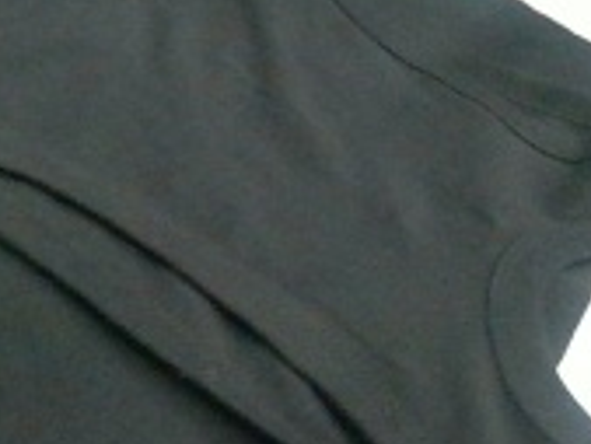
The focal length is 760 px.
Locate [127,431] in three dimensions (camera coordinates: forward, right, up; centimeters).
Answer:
(16.9, -3.9, -4.8)

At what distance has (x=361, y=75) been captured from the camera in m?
0.302

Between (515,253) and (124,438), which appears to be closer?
(124,438)

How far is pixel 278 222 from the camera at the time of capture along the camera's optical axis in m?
0.229

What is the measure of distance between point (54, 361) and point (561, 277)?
6.27 inches

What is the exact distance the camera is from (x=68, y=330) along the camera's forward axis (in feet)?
0.596

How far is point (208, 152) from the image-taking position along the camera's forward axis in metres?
0.243

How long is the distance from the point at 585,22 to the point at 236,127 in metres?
0.248

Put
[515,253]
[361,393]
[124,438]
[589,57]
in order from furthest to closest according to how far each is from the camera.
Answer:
[589,57] → [515,253] → [361,393] → [124,438]

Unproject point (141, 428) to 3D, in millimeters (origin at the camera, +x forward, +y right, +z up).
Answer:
(171, -36, -48)

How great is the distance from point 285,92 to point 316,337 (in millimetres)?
109

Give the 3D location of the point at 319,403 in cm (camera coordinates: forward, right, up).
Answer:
(18.9, 0.6, -4.6)

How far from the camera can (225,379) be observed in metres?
0.184

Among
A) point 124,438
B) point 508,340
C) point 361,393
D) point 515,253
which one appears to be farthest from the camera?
point 515,253

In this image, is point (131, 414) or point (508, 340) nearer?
point (131, 414)

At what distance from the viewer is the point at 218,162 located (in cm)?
24.1

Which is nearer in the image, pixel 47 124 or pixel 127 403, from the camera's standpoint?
pixel 127 403

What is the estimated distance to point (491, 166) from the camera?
0.928 ft

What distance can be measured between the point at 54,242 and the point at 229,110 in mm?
88

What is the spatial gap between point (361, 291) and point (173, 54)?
119 mm

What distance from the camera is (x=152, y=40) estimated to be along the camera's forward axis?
0.281 m

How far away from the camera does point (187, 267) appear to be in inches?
8.00

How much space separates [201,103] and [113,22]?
53mm
